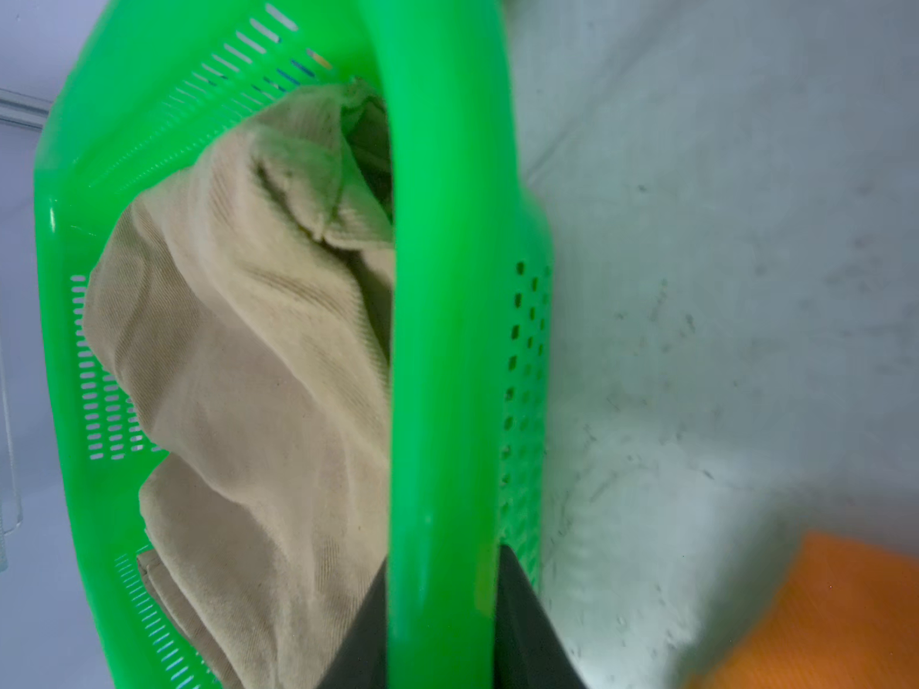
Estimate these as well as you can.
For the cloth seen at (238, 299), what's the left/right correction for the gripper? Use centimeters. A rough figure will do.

left by 7 centimeters

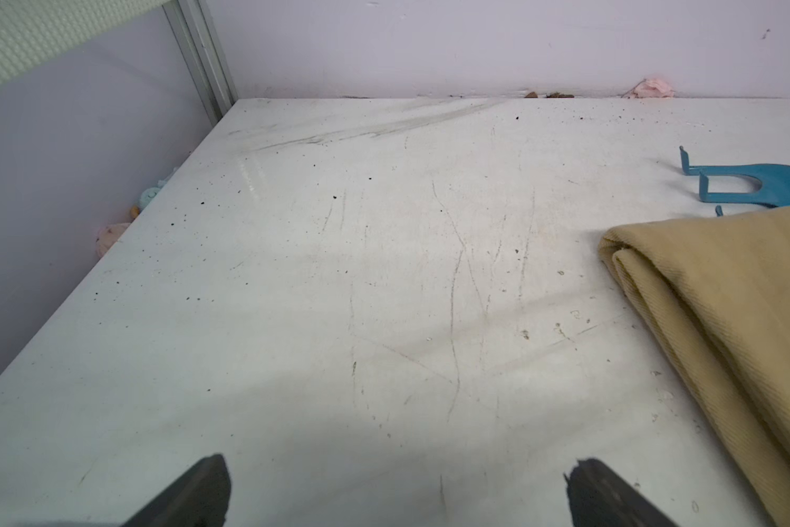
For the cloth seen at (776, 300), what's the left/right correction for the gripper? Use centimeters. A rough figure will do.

right by 18 centimeters

